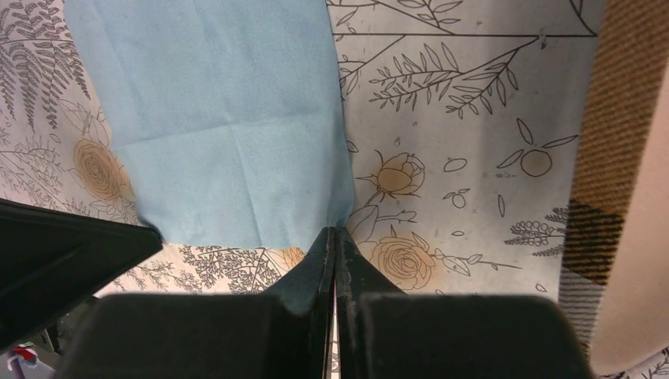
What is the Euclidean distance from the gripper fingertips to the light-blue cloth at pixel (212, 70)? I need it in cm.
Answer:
8.9cm
